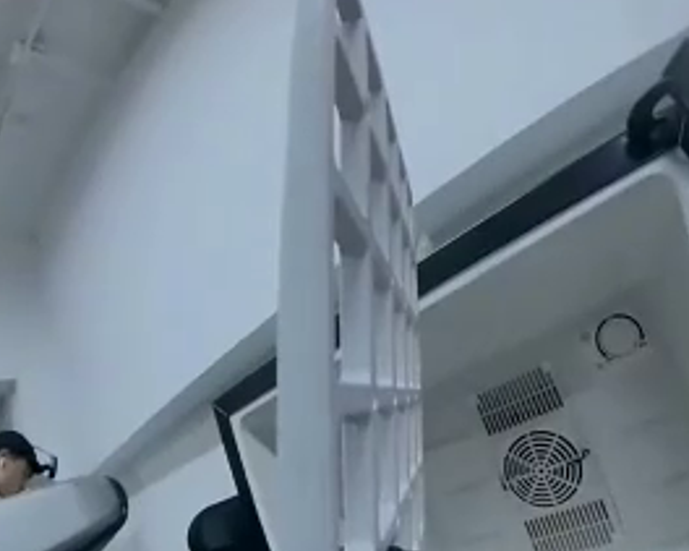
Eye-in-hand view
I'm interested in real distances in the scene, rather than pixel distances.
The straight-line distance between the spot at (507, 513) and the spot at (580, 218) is 334 mm.
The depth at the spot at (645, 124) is 168 mm.
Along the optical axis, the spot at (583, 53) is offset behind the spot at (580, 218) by 388 mm.
